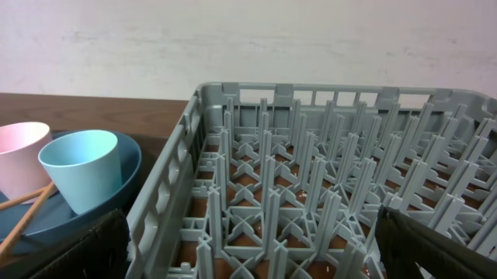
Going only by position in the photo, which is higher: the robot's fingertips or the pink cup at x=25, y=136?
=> The pink cup at x=25, y=136 is higher in the photo.
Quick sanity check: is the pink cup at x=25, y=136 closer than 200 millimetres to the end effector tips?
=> No
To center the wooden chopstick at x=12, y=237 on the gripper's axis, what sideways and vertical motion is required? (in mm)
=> Just 198 millimetres to the left and 93 millimetres down.
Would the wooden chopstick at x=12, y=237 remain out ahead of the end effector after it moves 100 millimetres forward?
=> No
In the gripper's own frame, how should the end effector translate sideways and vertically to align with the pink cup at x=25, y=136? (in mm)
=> The alignment correction needed for the pink cup at x=25, y=136 in the tool frame is 275 millimetres to the left and 55 millimetres down.
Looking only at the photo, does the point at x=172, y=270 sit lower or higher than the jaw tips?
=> In the photo, the point at x=172, y=270 appears lower than the jaw tips.
